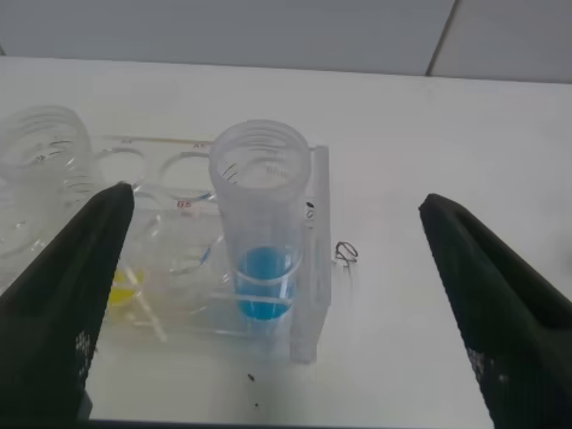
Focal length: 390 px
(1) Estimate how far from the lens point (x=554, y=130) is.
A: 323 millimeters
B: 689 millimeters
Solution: A
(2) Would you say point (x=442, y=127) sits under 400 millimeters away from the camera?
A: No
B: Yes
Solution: B
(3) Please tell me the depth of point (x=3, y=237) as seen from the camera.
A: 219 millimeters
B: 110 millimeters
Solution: A
